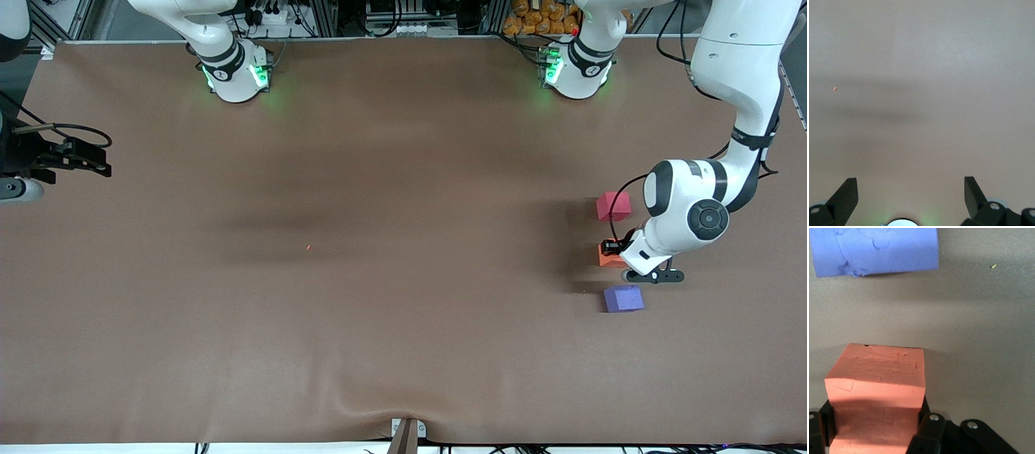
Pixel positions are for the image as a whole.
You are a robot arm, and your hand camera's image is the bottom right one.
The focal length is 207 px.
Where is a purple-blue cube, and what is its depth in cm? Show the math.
Location: (875, 233)
Endpoints: (809, 237), (937, 235)
Size in the image = √((937 − 809)² + (237 − 235)²) = 128 px
Actual size ≈ 5.9 cm
Depth = focal length × actual size ÷ size in the image = 207 × 5.9 ÷ 128 = 9.5 cm
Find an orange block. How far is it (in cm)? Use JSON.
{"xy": [875, 376], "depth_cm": 12.6}
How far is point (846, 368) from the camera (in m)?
0.134
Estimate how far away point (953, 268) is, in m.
0.154
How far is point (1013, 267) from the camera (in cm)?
15.1
